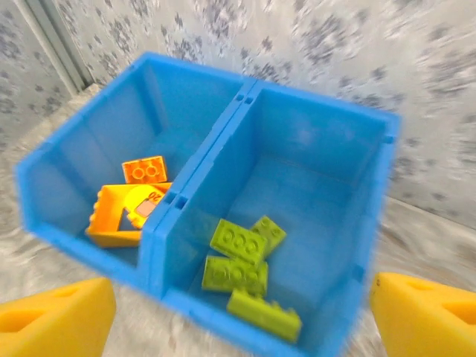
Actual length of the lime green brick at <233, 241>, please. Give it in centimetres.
5.8 cm.

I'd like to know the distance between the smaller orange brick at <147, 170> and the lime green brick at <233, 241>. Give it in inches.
5.6 in.

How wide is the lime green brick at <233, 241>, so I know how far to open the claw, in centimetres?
3.2 cm.

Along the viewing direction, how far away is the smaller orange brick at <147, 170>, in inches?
14.0 in.

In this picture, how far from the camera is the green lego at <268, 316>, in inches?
9.9 in.

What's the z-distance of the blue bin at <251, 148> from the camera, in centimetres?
34.4 cm.

